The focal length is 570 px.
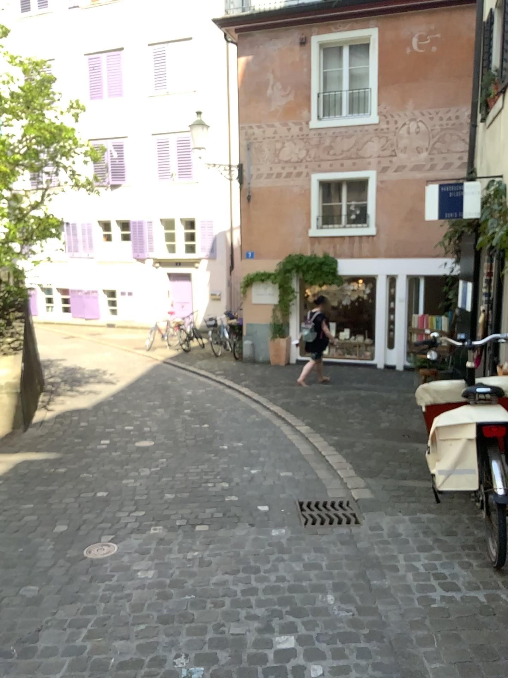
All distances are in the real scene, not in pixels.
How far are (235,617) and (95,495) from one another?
77.9 inches

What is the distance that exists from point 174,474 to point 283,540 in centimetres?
151

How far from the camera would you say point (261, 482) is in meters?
4.41

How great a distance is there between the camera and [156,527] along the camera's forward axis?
357 centimetres

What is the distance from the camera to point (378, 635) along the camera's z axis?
7.74 ft

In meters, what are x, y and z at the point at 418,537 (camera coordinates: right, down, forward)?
(0.95, 1.16, 3.29)

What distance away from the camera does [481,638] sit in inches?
91.2

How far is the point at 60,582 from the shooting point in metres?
2.91

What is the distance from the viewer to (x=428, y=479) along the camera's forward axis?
4238 millimetres

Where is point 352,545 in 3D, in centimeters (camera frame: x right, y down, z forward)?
(55, 119, 325)

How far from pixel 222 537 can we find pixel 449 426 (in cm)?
151

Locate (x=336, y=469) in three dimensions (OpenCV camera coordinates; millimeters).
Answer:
(672, 1092, 4711)

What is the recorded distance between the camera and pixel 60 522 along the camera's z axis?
3.71 metres

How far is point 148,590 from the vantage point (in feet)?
9.17

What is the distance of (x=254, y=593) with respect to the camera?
108 inches
